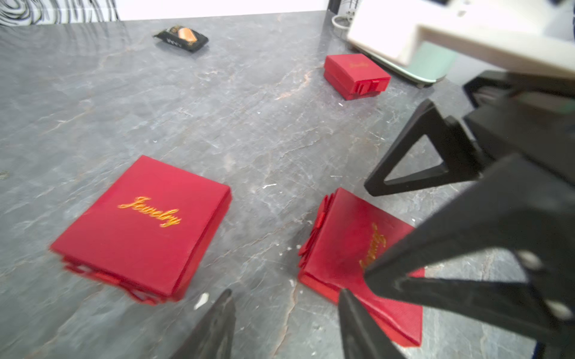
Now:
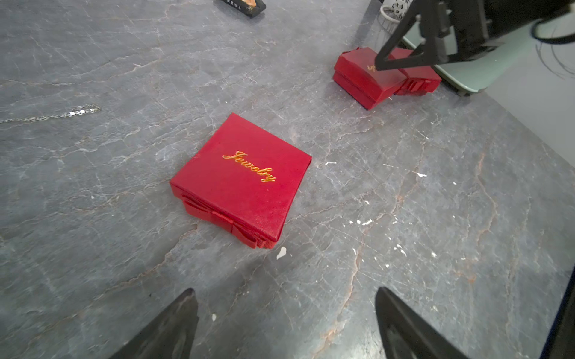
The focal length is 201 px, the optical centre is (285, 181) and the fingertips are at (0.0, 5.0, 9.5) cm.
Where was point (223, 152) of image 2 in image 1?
[119, 202]
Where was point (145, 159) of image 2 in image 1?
[53, 219]
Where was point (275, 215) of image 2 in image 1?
[171, 264]
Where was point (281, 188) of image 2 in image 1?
[185, 231]
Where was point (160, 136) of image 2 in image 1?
[74, 191]
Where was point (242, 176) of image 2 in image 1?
[138, 225]
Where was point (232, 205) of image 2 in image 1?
[120, 262]
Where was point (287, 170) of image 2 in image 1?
[196, 208]
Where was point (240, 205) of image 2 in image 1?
[130, 261]
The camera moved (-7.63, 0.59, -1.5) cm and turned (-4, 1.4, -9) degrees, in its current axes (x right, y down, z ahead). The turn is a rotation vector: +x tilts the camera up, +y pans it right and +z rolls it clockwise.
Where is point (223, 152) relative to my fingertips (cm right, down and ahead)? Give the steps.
Match in image 1: (119, 202)
Lens distortion: small
Without the rotation = (119, 202) rotated by (4, -1.4, 9) degrees = (110, 161)
Disparity in x = 110 − 223 = -113 px
Pixels from centre = 110 − 285 = -175 px
Depth = (focal length × move right − pixels from centre × move ahead) / disparity = (201 × (-7.63) − (-175) × (-1.5)) / (-113) = (-1533.63 − 262.5) / (-113) = -1796.13 / (-113) = 15.9 cm
Right of the camera ≈ -4.9 cm
Down from the camera ≈ -2.1 cm
From the fingertips = (right, down, depth) − fingertips = (-4.9, -2.1, 15.9) − (0.0, 5.0, 9.5) = (-4.9, -7.1, 6.4) cm
Between the fingers? no
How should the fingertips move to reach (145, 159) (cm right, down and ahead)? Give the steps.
Match in image 1: (53, 219)
Lens distortion: small
Without the rotation = (53, 219) rotated by (4, -1.4, 9) degrees = (40, 168)
Disparity in x = 40 − 145 = -105 px
Pixels from centre = 40 − 285 = -245 px
Depth = (focal length × move right − pixels from centre × move ahead) / disparity = (201 × (-7.63) − (-245) × (-1.5)) / (-105) = (-1533.63 − 367.5) / (-105) = -1901.13 / (-105) = 18.1 cm
Right of the camera = (x − centre x) × depth / focal length = (145 − 285) × 18.1 / 201 = -12.6 cm
Down from the camera = (y − centre y) × depth / focal length = (159 − 181) × 18.1 / 201 = -2.0 cm
From the fingertips = (right, down, depth) − fingertips = (-12.6, -2.0, 18.1) − (0.0, 5.0, 9.5) = (-12.6, -7.0, 8.6) cm
Between the fingers? no
